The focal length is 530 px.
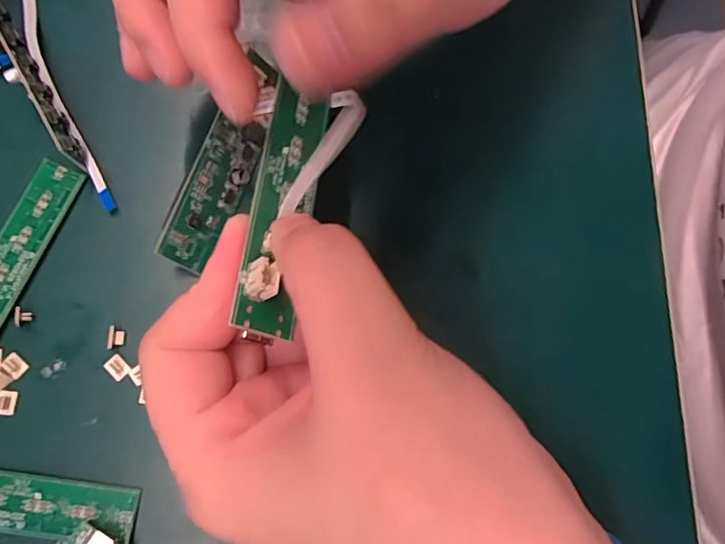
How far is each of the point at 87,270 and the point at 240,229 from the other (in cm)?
8.7

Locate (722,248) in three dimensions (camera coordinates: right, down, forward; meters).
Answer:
(0.128, -0.008, 0.199)

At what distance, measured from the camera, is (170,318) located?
4.95 inches

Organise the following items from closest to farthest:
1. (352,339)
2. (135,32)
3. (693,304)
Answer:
(352,339) < (135,32) < (693,304)

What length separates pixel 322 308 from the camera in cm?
11.1

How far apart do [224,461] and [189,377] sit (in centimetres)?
2.2

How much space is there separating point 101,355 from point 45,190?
0.07 metres

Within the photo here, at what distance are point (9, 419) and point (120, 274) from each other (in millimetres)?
60

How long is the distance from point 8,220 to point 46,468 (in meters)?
0.09

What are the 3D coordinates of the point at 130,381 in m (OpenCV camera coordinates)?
(-0.080, 0.038, 0.178)

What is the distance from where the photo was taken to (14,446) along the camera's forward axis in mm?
168

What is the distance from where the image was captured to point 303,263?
0.12m

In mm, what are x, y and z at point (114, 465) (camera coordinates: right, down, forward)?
(-83, 64, 170)

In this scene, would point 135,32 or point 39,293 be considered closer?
point 135,32

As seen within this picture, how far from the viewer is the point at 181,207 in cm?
17.9

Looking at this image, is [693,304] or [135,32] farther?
[693,304]

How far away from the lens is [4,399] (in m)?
0.17

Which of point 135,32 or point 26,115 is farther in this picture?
point 26,115

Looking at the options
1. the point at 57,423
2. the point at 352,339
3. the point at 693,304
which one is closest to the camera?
the point at 352,339

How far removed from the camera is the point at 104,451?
171mm

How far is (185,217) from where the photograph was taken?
0.18m

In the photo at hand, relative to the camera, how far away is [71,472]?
6.62 inches
